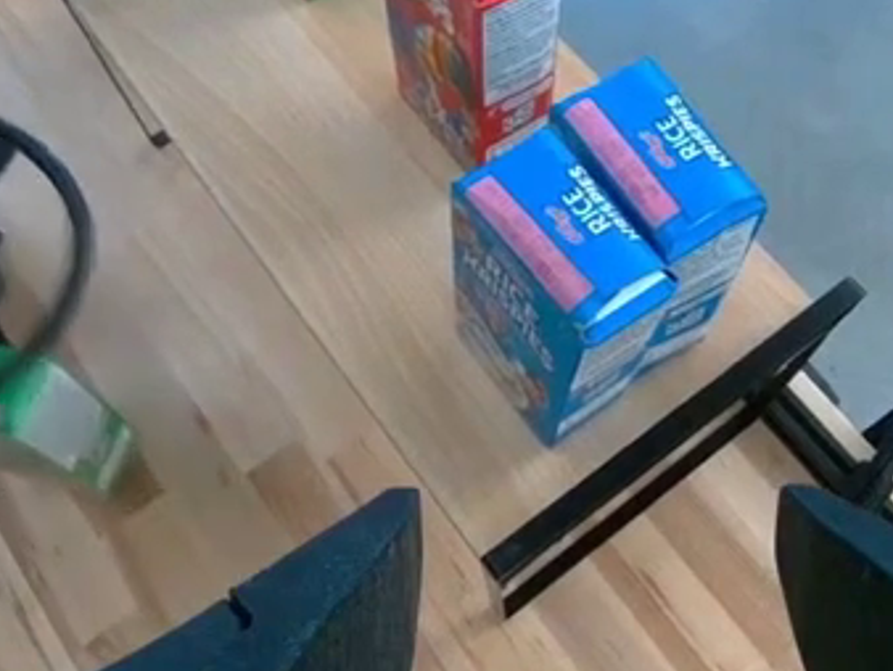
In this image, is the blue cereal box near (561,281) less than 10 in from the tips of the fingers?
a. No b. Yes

b

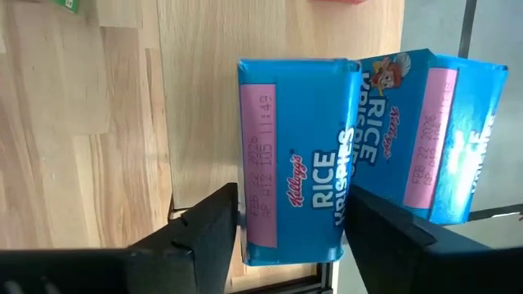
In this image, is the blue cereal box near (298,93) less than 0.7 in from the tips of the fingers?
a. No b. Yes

a

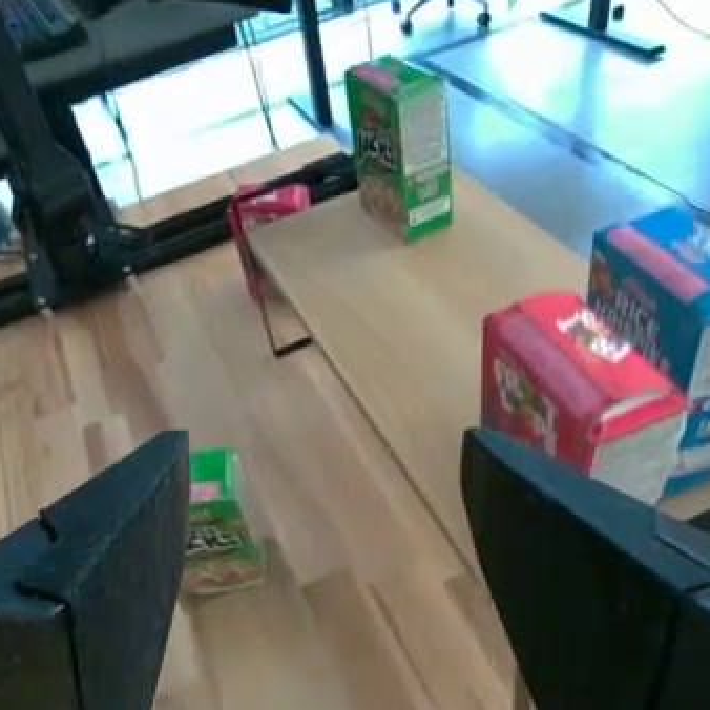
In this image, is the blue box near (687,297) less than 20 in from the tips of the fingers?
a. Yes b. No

a

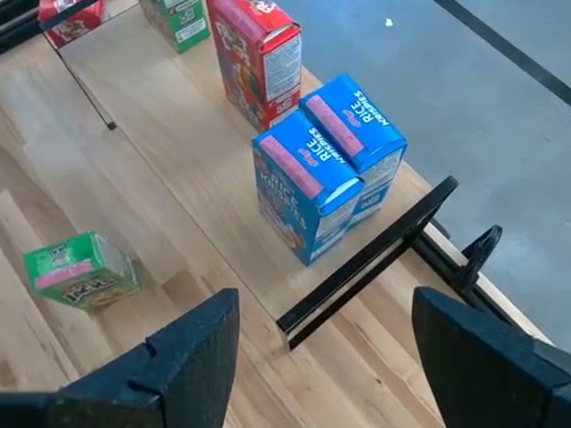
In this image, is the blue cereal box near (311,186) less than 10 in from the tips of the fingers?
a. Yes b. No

a

